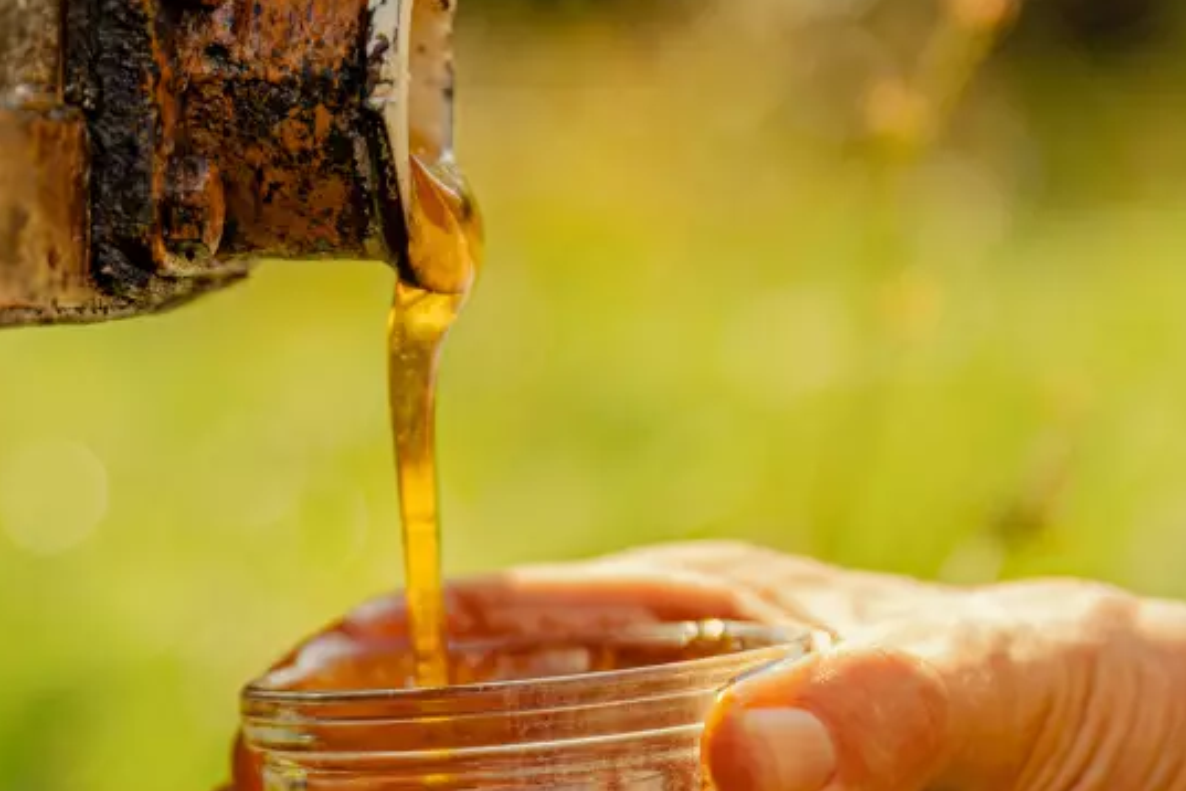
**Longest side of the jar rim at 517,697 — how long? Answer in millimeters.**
75 mm

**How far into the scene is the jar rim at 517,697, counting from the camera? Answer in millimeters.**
547 mm

